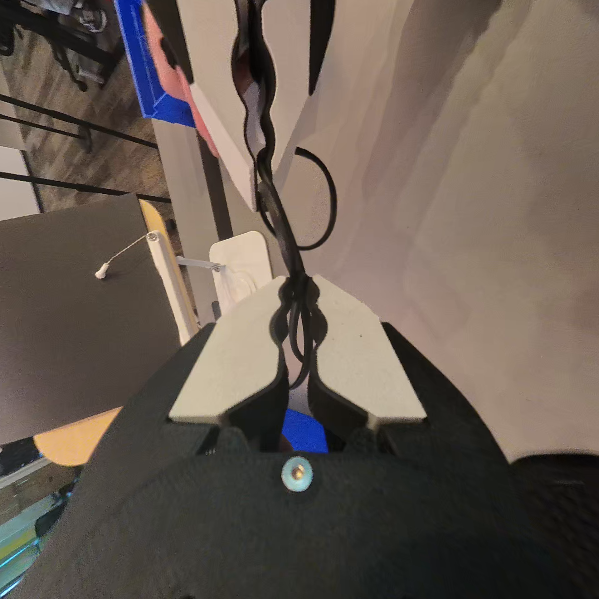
Looking through the camera, the point at <33, 47> is about 266 centimeters away.
From the viewpoint of this photo, the point at <237, 30> is 12 centimeters away.
Of the point at <237, 34> and the point at <467, 90>, the more remote from the camera is the point at <467, 90>.
Between the point at <187, 184> and the point at <31, 294>, the object deeper in the scene is the point at <187, 184>.
The point at <591, 292> appears at a camera distance of 25 centimeters.
